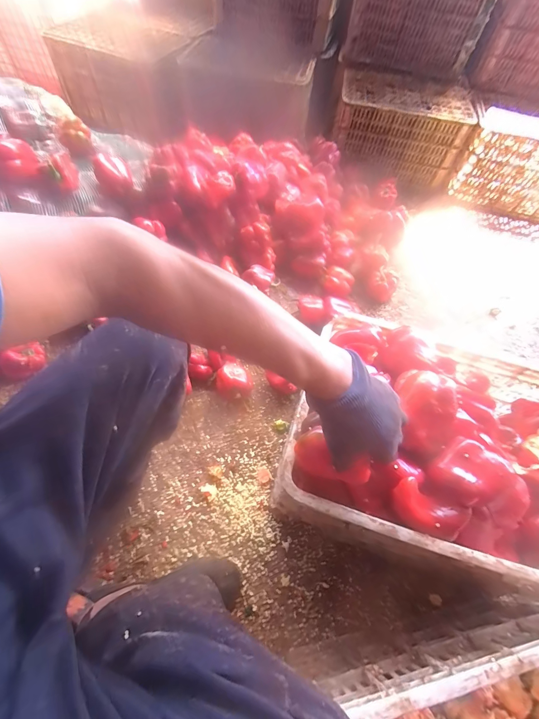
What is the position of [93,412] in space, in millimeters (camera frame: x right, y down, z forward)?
(-207, 62, 376)

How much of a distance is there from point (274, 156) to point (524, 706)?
1.423 m

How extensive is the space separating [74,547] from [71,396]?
0.564 feet

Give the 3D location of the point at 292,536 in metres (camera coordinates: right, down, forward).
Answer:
(0.047, 0.356, 0.646)

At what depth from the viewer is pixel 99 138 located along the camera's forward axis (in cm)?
125.8

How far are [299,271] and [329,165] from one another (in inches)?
22.09

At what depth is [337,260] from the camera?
0.998m

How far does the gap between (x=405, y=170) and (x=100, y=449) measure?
1.544 m

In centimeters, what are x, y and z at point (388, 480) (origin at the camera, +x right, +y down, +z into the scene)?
(16.3, 16.6, 43.8)

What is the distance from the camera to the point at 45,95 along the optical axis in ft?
5.628

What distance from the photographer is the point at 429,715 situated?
38.7 cm

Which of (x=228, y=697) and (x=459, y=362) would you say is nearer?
(x=228, y=697)

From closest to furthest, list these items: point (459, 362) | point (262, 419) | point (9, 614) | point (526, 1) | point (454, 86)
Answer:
point (9, 614)
point (459, 362)
point (262, 419)
point (526, 1)
point (454, 86)

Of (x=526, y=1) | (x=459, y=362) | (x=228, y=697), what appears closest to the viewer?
(x=228, y=697)

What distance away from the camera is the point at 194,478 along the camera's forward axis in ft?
2.265

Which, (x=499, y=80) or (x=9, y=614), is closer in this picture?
(x=9, y=614)

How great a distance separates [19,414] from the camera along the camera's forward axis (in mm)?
363

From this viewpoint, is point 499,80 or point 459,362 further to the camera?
point 499,80

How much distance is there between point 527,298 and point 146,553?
4.253 feet

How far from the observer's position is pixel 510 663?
0.352 m

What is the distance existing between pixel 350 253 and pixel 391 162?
66.3cm

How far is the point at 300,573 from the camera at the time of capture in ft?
2.019

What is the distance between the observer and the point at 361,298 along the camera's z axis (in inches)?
38.57
